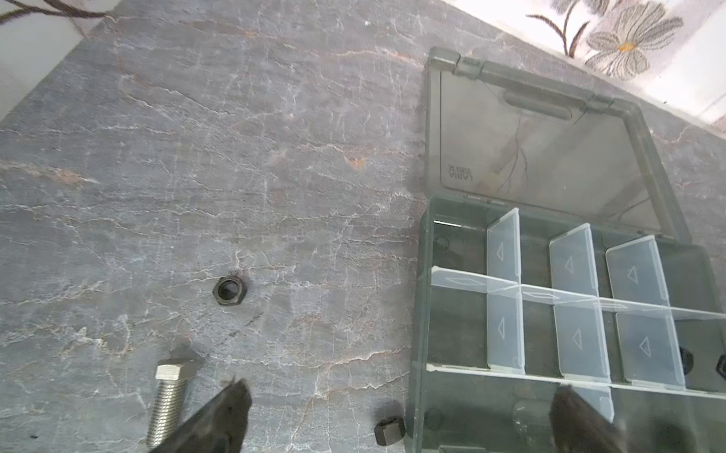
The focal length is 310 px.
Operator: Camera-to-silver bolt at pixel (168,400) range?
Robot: around 22 centimetres
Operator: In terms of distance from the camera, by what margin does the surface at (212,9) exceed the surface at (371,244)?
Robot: around 7 centimetres
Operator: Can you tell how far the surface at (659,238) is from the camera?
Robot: around 27 centimetres
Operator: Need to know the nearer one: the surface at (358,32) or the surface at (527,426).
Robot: the surface at (527,426)
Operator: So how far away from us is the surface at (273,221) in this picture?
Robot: around 29 centimetres
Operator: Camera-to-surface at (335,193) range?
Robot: around 30 centimetres
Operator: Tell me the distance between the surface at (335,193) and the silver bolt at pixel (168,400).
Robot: around 19 centimetres
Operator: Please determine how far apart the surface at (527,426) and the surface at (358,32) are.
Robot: around 43 centimetres
